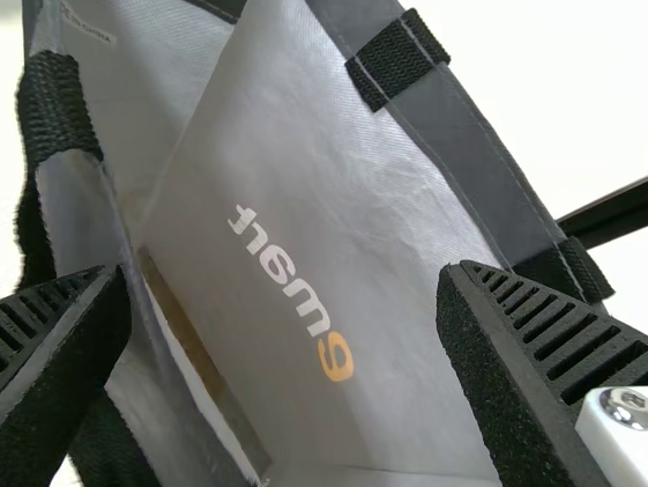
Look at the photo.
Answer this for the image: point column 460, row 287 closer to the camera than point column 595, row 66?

Yes

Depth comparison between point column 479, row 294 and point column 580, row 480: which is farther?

Point column 479, row 294 is further.

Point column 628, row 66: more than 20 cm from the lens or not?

Yes

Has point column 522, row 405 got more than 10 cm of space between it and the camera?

No

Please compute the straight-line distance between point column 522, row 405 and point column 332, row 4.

Around 17.9 cm, point to point.

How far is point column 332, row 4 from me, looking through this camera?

Looks like 19.4 cm.

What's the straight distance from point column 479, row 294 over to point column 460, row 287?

Best guess: 0.5 cm.

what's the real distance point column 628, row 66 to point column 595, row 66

Looks like 2.7 cm.

